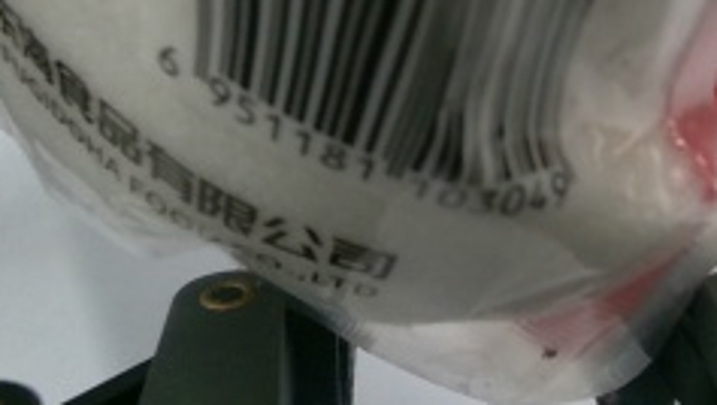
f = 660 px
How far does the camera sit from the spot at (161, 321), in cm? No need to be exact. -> Roughly 19 centimeters.
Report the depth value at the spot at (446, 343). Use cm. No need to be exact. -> Around 6 centimeters.
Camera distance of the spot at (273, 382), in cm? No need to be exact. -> Roughly 6 centimeters from the viewpoint.
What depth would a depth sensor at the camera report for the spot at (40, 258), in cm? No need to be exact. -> Roughly 22 centimeters from the viewpoint.
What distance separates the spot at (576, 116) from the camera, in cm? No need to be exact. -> 5 centimeters, roughly.
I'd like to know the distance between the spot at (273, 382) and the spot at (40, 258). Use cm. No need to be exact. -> The distance is about 18 centimeters.
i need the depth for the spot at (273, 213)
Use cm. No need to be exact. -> 5 centimeters from the camera.
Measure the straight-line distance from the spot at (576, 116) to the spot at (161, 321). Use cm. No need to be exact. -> Looks like 16 centimeters.
